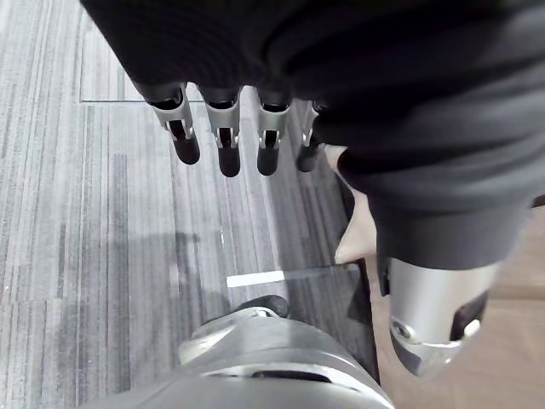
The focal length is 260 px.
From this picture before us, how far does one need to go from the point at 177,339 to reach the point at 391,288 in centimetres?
55.0

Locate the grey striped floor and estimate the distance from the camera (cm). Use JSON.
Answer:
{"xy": [76, 221], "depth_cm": 55.6}

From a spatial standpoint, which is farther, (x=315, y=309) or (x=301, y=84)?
(x=315, y=309)

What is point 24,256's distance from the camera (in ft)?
1.700

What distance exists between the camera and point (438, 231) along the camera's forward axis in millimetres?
62

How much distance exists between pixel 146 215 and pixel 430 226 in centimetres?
62.6

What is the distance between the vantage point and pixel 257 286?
585mm

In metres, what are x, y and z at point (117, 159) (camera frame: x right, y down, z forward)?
(-0.383, -0.125, 0.613)

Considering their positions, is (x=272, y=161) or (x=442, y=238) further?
(x=272, y=161)

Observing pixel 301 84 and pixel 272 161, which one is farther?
pixel 272 161

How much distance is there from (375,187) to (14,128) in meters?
0.842

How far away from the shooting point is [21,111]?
23.66 inches

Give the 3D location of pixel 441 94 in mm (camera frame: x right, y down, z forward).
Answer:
(30, -22, 48)

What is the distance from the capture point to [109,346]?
0.499m

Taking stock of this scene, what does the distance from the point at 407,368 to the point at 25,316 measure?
0.674 meters

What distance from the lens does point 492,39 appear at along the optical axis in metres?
0.043

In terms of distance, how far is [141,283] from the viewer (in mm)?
544

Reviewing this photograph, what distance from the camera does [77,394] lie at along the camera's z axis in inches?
18.40
